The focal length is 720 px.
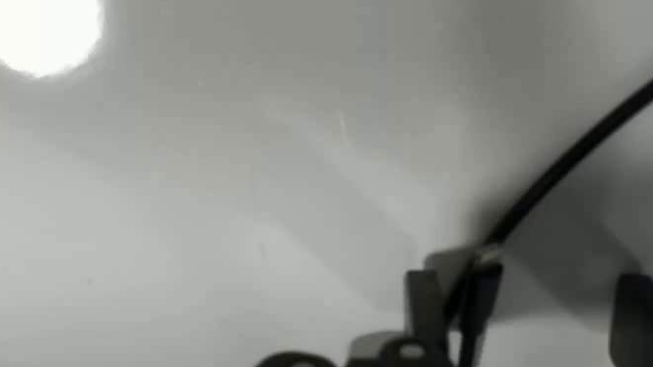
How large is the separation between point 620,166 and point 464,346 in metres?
0.056

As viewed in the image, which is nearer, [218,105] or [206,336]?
[218,105]

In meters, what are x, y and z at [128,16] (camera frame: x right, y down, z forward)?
(-0.042, -0.035, 0.163)

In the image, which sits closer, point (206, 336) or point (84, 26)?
point (84, 26)

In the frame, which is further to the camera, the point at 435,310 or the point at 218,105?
the point at 218,105

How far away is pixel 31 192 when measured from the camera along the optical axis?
184 mm

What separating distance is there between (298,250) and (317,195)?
0.051 feet

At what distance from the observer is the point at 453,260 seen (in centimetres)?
16.9

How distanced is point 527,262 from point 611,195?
0.97 inches

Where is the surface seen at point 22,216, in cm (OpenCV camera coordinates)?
(-7.4, 0.9, 18.7)

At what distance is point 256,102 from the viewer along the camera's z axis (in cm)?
16.5

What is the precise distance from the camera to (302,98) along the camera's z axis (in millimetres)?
162

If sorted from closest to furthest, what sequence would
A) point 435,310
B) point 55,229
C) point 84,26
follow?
point 435,310 < point 84,26 < point 55,229

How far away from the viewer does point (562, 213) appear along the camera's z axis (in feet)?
0.525

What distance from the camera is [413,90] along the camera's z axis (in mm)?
157

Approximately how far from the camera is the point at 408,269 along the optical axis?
17.2cm

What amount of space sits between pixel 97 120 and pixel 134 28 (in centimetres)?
2.4

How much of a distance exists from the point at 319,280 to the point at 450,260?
33 millimetres

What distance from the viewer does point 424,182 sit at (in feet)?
0.537

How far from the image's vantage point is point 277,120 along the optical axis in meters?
0.165

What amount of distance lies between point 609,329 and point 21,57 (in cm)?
15.0

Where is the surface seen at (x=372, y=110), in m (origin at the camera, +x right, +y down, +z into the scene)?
(0.010, -0.016, 0.160)

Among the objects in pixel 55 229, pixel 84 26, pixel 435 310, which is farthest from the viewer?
pixel 55 229
